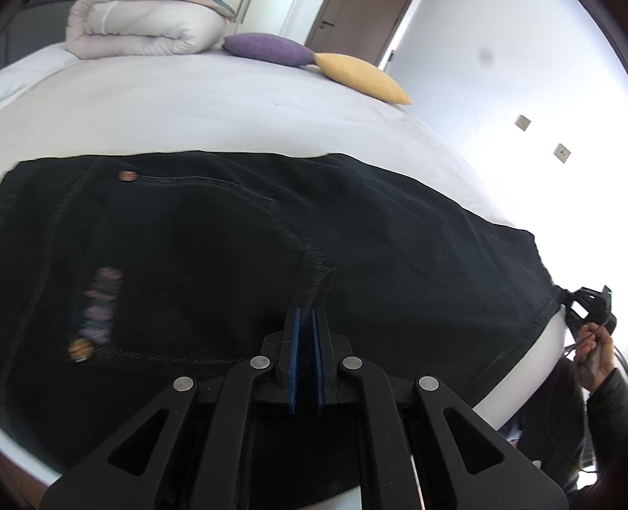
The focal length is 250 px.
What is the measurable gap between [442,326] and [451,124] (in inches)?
78.61

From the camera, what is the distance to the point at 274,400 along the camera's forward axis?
6.5 centimetres

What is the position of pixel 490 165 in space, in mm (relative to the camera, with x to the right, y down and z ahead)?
(1153, -580, 1246)

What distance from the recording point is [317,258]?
162mm

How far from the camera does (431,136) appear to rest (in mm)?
775

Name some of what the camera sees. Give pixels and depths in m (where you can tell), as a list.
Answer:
- yellow cushion (363, 76): 0.863 m
- white bed (216, 112): 0.322 m
- rolled white duvet (147, 29)
- copper button (127, 175)
- purple cushion (268, 48): 0.831 m

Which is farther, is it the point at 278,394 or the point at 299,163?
the point at 299,163

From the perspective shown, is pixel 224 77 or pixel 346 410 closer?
pixel 346 410

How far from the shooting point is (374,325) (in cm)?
14.9

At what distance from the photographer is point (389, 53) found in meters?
2.107

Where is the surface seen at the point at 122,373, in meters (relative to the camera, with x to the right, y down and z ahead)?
(-0.095, 0.060, 0.086)

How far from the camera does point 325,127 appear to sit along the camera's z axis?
0.412 m

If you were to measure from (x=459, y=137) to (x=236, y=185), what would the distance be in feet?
6.275

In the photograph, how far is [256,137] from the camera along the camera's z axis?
0.298 meters

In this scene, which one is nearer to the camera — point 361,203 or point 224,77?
point 361,203

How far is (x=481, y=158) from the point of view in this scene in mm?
1307

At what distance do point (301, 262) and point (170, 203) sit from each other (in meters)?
0.100

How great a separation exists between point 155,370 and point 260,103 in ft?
1.519
